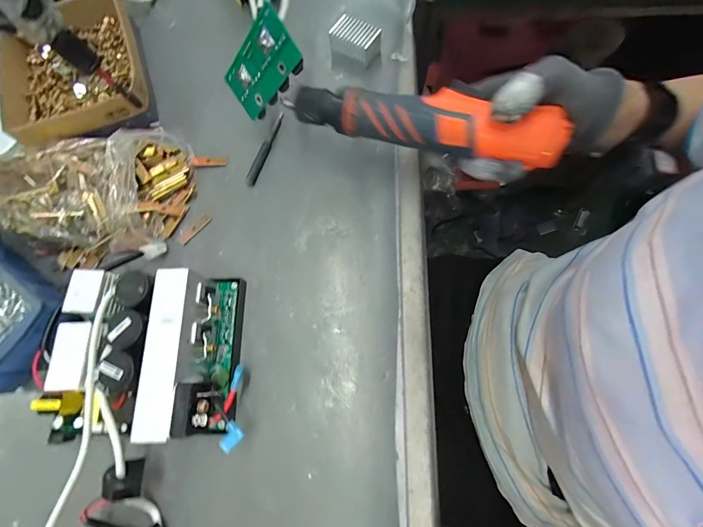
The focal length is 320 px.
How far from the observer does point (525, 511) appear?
1.129 ft

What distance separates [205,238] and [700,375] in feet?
1.255

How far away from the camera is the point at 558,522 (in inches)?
13.14

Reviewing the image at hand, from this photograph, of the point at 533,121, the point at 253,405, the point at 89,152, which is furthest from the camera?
the point at 89,152

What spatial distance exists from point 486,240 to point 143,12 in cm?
100.5

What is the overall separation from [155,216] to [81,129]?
0.401 ft

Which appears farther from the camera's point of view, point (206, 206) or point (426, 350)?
point (206, 206)

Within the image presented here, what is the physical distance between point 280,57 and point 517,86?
0.606 ft

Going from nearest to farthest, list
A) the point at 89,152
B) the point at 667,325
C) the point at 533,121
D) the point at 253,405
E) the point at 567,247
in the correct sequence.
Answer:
1. the point at 667,325
2. the point at 533,121
3. the point at 253,405
4. the point at 89,152
5. the point at 567,247

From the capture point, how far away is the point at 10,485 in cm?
26.9

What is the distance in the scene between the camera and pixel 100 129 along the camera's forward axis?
337mm

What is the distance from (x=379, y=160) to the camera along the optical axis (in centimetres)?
34.2

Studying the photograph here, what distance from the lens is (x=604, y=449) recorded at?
0.688 feet

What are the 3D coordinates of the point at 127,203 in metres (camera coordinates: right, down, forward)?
(-0.216, -0.058, 0.311)

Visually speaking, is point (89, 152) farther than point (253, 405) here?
Yes

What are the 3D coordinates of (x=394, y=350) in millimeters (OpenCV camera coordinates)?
(38, 78, 286)

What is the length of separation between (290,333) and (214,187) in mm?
175

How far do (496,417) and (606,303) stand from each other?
194 mm

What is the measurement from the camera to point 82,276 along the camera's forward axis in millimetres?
252

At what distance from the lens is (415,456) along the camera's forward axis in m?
0.263

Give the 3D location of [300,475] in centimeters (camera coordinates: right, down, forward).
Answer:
(-4.1, 17.0, 25.9)

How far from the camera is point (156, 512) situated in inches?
9.94

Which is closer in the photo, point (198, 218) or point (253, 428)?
point (253, 428)
